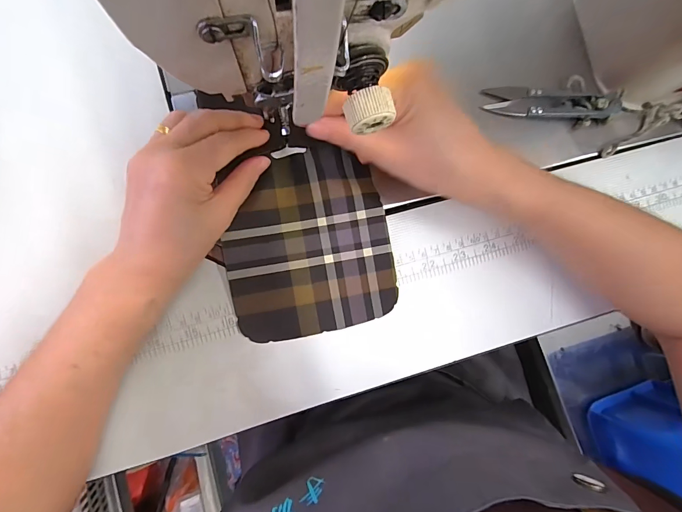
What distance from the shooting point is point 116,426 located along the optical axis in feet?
0.793

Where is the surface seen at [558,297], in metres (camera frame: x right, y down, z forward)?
(0.168, 0.032, 0.280)

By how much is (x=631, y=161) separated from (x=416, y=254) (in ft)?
0.638

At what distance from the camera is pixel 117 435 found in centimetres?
24.2

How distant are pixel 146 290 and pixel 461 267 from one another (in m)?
0.214

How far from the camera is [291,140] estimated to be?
25.8 centimetres

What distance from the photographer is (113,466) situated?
23.9 cm

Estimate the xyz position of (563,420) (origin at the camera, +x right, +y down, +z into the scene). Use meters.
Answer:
(0.348, 0.257, 0.568)

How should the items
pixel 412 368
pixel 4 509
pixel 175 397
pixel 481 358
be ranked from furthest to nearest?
pixel 481 358, pixel 412 368, pixel 175 397, pixel 4 509

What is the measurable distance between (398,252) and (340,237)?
4.6cm

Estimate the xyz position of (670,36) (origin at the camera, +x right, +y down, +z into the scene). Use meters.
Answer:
(0.217, -0.145, 0.239)

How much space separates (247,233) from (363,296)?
0.312 ft

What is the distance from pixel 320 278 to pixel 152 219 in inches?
4.53

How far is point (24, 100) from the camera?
9.73 inches

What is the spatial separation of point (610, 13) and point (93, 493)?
67.5 cm

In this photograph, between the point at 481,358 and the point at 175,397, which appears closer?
the point at 175,397

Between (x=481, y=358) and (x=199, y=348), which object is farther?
(x=481, y=358)

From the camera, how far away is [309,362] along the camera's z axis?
0.261 metres

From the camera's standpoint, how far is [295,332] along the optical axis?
0.260 meters

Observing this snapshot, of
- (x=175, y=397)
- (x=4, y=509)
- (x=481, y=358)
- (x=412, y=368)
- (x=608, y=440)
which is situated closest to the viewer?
(x=4, y=509)

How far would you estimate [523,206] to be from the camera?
0.716 feet

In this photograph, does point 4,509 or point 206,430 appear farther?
point 206,430

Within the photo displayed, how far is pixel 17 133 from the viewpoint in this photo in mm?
243
